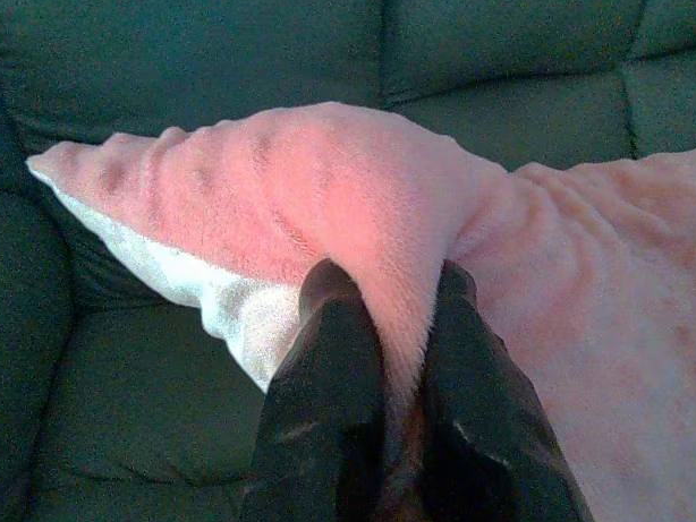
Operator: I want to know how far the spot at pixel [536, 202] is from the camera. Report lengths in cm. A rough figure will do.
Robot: Approximately 14 centimeters.
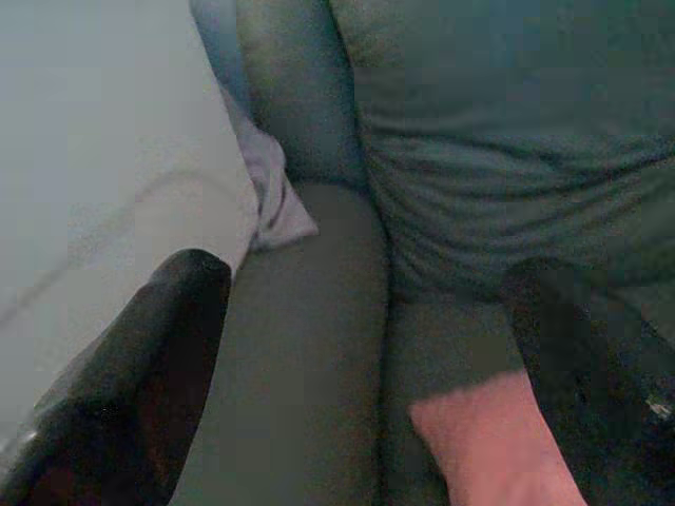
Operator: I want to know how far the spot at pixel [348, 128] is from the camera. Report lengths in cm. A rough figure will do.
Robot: Approximately 52 centimeters.
